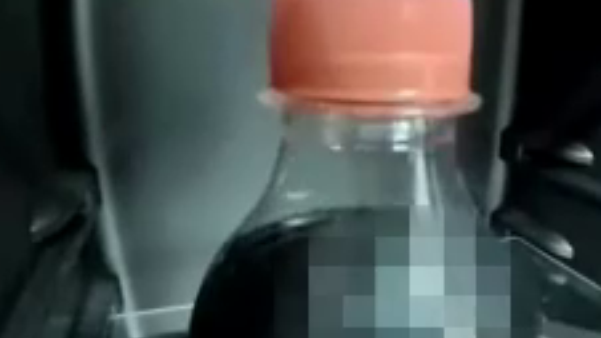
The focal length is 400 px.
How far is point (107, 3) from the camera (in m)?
0.187
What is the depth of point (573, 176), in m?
0.255
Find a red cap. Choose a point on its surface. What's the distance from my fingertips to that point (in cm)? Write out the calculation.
Where the fingertips would meet: pixel (371, 319), depth: about 11.0 cm
Red cap: pixel (360, 38), depth: about 7.5 cm
Ahead = object depth - fingertip depth = 7.5 - 11.0 = -3.5 cm
Right of the fingertips: about -0.5 cm
Down from the fingertips: about -7.2 cm
Straight-line distance = sqrt(ahead^2 + right^2 + down^2) = sqrt((-3.5)^2 + (-0.5)^2 + (-7.2)^2) = 8.0 cm
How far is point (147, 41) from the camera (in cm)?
19.9
